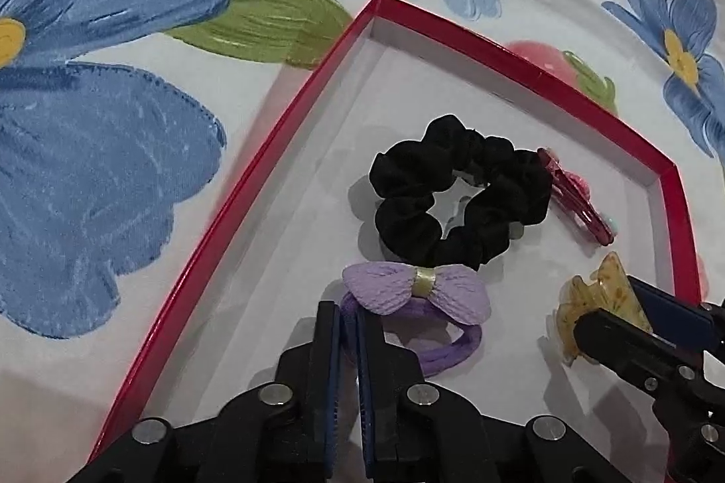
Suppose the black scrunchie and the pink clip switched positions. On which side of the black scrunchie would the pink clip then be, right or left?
Left
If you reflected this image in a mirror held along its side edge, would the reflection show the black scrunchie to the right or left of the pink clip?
Right
